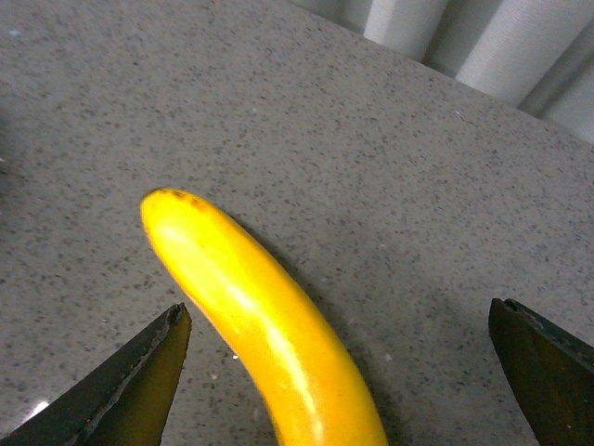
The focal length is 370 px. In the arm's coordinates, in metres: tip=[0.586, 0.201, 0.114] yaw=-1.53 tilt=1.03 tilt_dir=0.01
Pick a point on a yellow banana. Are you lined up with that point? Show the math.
Yellow banana: at (310, 383)
Where the gripper would land if it went straight down: (311, 340)
Gap right in the picture: about -0.001 m
Gap up in the picture: about -0.014 m
Picture right, in the arm's axes = (cos(yaw), sin(yaw)) = (cos(-1.53), sin(-1.53)) = (0.041, -0.999)
Picture up, in the arm's axes = (-sin(yaw), cos(yaw)) = (0.999, 0.041)
Move = gap right * picture right + gap up * picture up = -0.001 * (0.041, -0.999) + (-0.014) * (0.999, 0.041) = (-0.014, 0.000) m
Target = tip + move = (0.586, 0.201) + (-0.014, 0.000) = (0.572, 0.201) m
Distance to move = sqrt((-0.014)^2 + 0.000^2) = 0.014 m
Lined up (within 0.02 m)? 0.014 < 0.02, so yes
